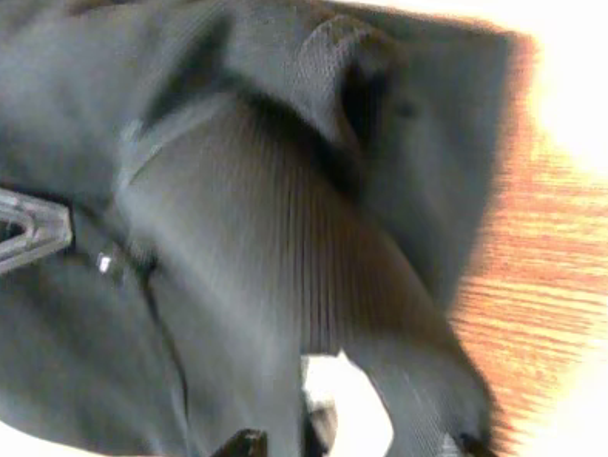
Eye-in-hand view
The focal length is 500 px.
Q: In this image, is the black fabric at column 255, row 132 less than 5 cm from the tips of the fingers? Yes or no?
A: No
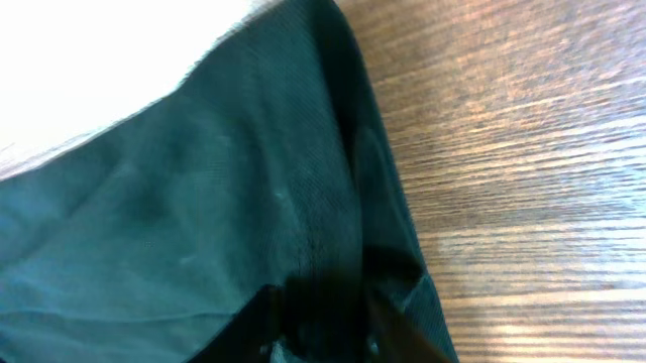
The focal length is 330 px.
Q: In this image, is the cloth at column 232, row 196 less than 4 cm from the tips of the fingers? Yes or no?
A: No
